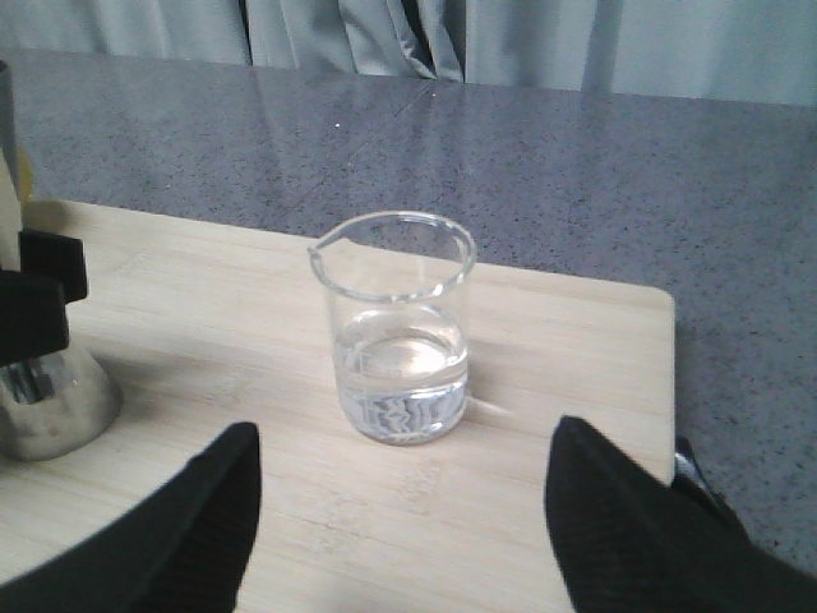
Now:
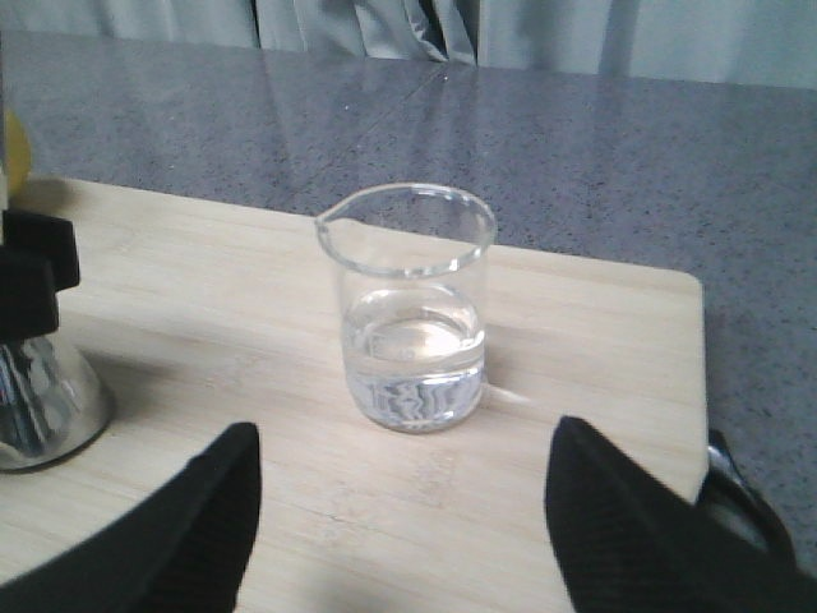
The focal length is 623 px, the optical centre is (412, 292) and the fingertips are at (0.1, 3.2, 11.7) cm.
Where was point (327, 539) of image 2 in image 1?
[321, 546]
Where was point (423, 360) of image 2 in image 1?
[410, 377]
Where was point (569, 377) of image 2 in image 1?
[548, 390]
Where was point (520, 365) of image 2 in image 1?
[501, 379]
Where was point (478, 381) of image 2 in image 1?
[461, 395]
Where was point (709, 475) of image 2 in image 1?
[675, 481]
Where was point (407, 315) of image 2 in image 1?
[395, 334]
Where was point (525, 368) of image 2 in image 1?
[506, 382]
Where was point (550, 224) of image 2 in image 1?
[533, 240]
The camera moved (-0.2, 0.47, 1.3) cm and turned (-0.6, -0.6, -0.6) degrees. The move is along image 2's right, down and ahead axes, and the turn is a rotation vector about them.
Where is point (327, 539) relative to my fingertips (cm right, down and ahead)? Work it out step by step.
Same point in image 1: (321, 546)
Lens distortion: small
Corrected for the turn = (321, 546) rotated by (0.6, 0.6, 0.6) degrees = (325, 537)
Parallax in x = 325 - 327 = -2 px, too small to triangulate
Estimated depth ~ 15.8 cm
Right of the camera = (x - centre x) * depth / focal length = (327 - 412) * 15.8 / 623 = -2.2 cm
Down from the camera = (y - centre y) * depth / focal length = (539 - 292) * 15.8 / 623 = 6.3 cm
From the fingertips = (right, down, depth) - fingertips = (-2.2, 6.3, 15.8) - (0.1, 3.2, 11.7) = (-2.3, 3.1, 4.1) cm
Would the fingertips close on that exact spot? no
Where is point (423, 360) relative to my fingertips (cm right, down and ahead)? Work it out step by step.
Same point in image 1: (410, 377)
Lens distortion: small, but the shift is too small to rely on once the turn is undone
Estimated depth ~ 17.5 cm
Right of the camera = (x - centre x) * depth / focal length = (423 - 412) * 17.5 / 623 = 0.3 cm
Down from the camera = (y - centre y) * depth / focal length = (360 - 292) * 17.5 / 623 = 1.9 cm
From the fingertips = (right, down, depth) - fingertips = (0.3, 1.9, 17.5) - (0.1, 3.2, 11.7) = (0.2, -1.3, 5.8) cm
Would the fingertips close on that exact spot? no
